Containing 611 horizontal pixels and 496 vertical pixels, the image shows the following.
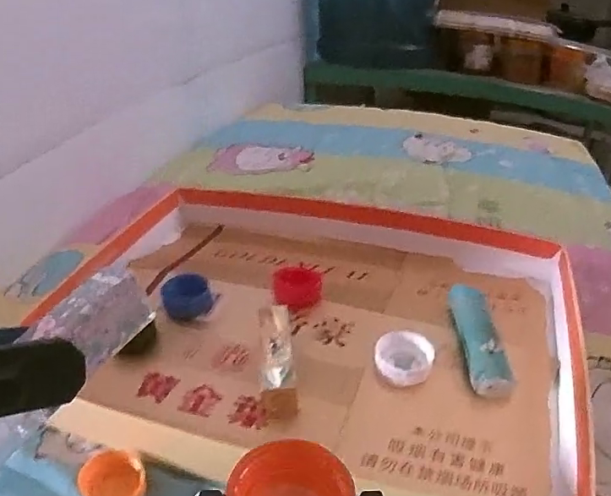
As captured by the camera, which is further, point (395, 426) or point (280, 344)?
point (280, 344)

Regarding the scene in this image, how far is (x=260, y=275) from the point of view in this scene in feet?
1.145

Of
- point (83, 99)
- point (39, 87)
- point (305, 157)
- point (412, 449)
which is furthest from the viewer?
point (305, 157)

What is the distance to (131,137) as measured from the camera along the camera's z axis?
1.722 feet

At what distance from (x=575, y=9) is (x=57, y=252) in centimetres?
228.4

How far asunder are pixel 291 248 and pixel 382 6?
85.9 cm

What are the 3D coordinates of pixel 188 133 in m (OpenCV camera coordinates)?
(-0.144, -0.149, 0.642)

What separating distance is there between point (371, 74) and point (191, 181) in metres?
0.664

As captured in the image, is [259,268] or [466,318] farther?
[259,268]

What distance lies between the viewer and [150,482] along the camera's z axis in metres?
0.206

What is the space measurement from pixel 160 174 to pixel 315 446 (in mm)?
477

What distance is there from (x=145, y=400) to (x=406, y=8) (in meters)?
1.026

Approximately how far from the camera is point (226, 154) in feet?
1.945

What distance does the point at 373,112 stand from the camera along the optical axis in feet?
2.475

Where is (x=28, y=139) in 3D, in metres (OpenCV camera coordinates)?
(-0.224, -0.101, 0.384)

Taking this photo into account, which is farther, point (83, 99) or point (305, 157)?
point (305, 157)

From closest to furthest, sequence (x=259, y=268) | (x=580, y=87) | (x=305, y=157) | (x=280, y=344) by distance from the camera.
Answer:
1. (x=280, y=344)
2. (x=259, y=268)
3. (x=305, y=157)
4. (x=580, y=87)

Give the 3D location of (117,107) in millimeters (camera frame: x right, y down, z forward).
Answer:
(-186, -151, 498)

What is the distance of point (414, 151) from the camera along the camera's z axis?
1.945 feet

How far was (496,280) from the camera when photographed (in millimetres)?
343

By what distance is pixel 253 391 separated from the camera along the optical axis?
25.4cm

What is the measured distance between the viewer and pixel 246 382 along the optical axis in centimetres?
25.9

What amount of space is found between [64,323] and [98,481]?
99 mm
